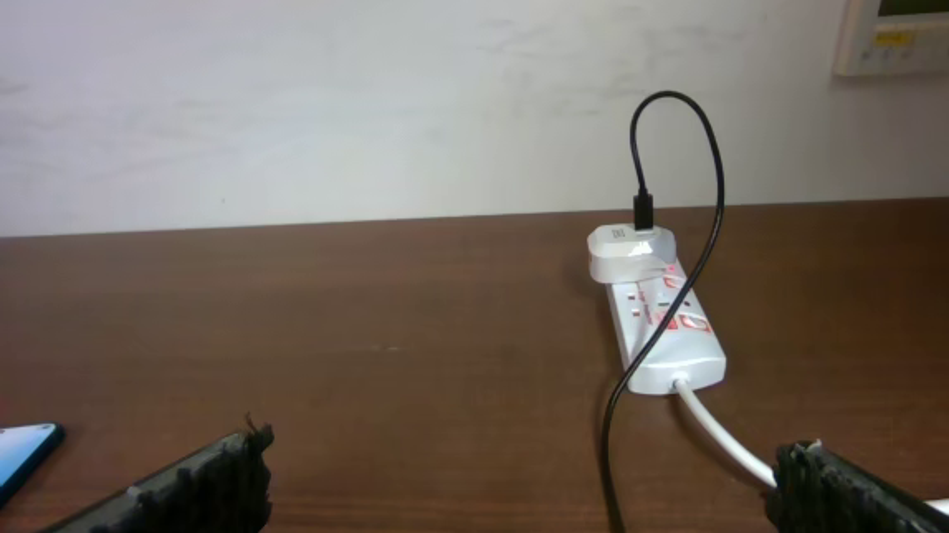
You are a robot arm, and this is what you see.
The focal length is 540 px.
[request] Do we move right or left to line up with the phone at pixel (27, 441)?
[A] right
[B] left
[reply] [B] left
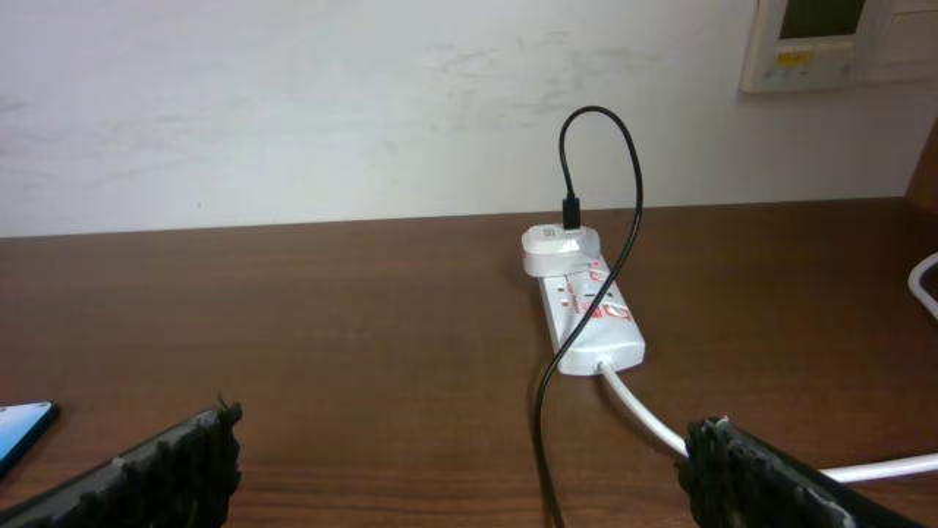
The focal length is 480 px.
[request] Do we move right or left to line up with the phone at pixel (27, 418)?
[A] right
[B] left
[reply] [B] left
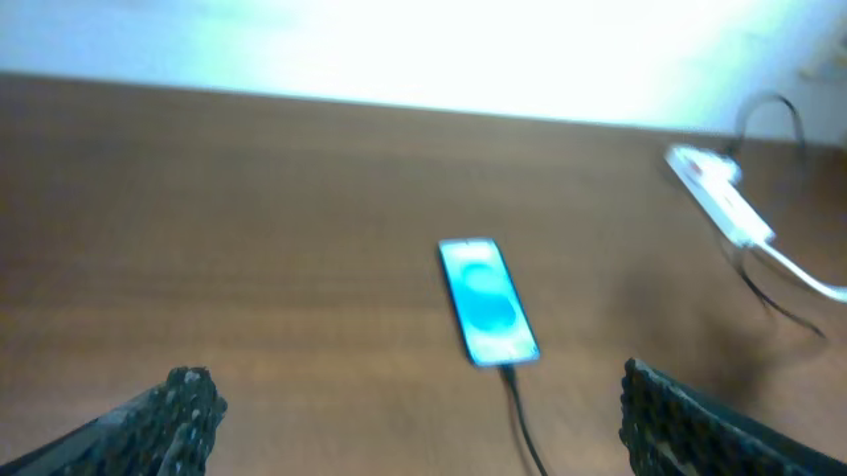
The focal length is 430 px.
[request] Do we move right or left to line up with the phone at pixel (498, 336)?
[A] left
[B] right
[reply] [B] right
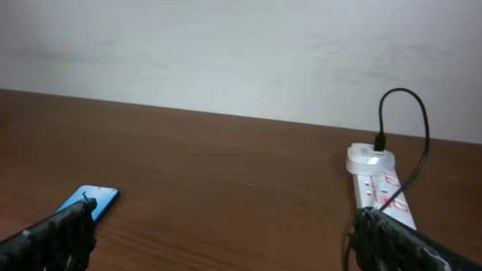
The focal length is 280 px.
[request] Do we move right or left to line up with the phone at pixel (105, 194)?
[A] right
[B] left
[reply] [B] left
